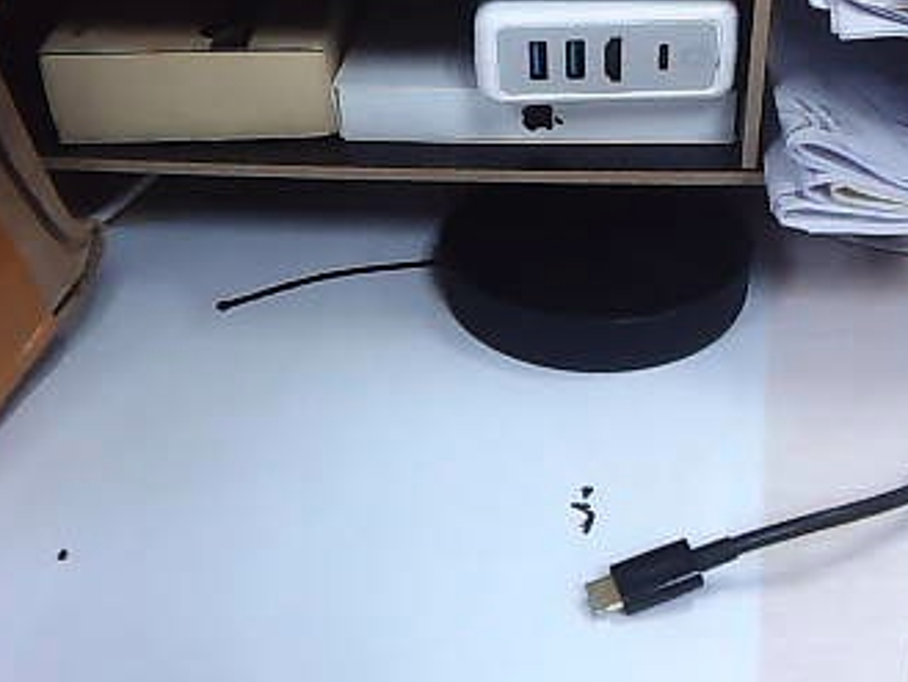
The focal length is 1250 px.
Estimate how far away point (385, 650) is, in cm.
28.9
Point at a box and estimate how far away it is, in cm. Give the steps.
Pixel: (233, 67)
Edges: (42, 66), (338, 66)
Span in the image = 338 - 42 = 296 px
Actual span ~ 9.4 cm
Depth = focal length * actual span / span in the image = 1250 * 9.4 / 296 = 39.7 cm
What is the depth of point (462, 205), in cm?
42.5
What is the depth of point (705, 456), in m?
0.344
